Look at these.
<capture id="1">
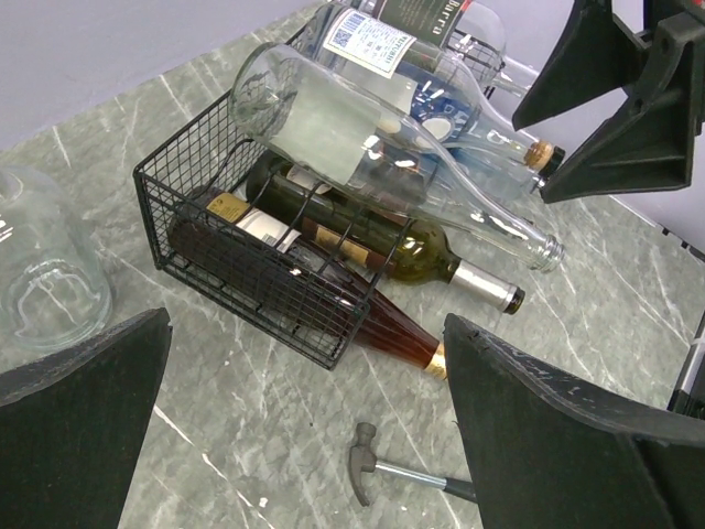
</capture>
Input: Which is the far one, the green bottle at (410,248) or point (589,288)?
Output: Point (589,288).
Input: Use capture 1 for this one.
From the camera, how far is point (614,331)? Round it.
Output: 56cm.
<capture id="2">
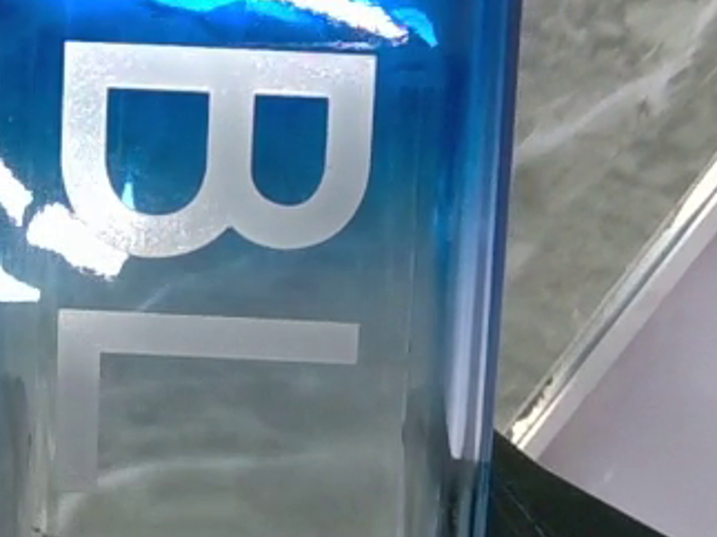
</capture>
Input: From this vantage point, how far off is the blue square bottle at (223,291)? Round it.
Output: 9cm.
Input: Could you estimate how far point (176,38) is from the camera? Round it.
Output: 9cm.
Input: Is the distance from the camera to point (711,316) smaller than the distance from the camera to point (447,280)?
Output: No.
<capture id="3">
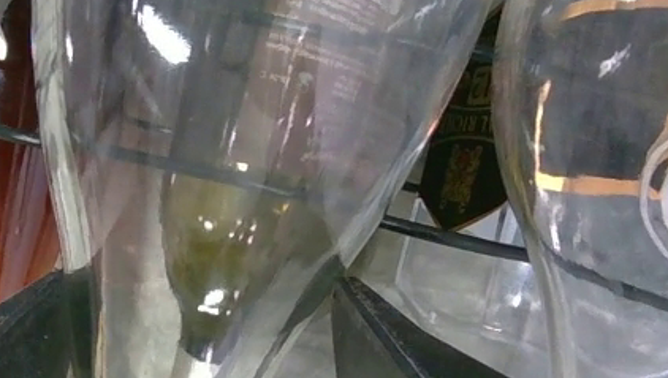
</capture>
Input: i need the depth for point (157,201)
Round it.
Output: 11cm.
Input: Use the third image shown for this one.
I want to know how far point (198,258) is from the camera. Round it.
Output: 11cm.
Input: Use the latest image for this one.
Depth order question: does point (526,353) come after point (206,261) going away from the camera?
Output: Yes.
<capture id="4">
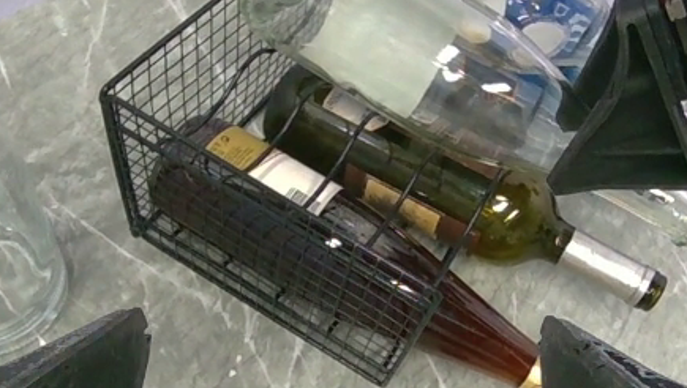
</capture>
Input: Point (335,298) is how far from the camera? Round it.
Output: 42cm.
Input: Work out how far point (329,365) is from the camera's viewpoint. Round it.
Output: 44cm.
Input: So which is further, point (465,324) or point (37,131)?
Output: Point (37,131).
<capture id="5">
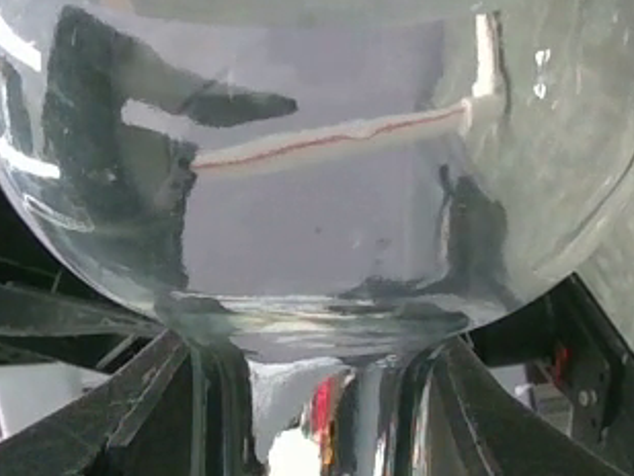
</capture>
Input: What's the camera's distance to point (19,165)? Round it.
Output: 11cm.
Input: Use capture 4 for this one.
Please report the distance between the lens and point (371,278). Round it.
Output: 39cm.
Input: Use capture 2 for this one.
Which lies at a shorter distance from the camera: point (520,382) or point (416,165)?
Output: Point (416,165).
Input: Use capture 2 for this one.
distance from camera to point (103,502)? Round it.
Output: 9cm.
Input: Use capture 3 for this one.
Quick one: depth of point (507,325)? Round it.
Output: 28cm.
